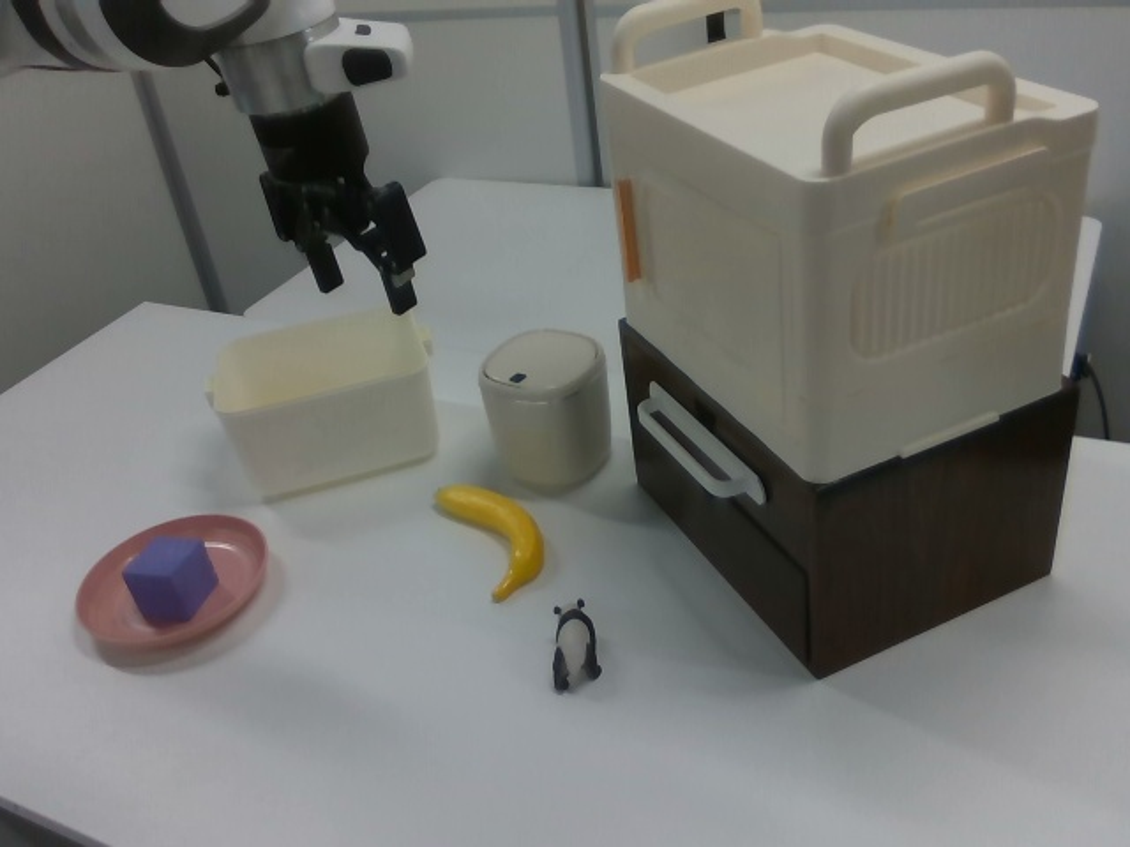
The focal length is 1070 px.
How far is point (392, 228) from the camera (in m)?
0.77
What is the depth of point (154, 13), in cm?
61.5
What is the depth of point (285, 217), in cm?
85.4
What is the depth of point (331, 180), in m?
0.78
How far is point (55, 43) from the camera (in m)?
0.66
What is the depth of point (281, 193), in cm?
84.0
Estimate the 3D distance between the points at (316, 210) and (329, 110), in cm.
8.8
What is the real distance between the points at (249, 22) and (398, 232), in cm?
17.0
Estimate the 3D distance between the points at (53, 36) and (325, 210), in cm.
20.9
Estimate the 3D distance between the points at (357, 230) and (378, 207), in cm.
5.0
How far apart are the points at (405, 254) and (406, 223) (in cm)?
2.3
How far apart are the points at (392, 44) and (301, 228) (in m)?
0.17
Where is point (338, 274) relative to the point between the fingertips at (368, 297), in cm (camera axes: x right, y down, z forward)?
-3.0, -2.2, 2.6
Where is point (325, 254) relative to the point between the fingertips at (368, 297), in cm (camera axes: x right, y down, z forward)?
-3.7, -3.6, 1.1
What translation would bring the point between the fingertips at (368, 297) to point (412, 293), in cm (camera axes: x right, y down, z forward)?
4.1, 0.2, -4.0
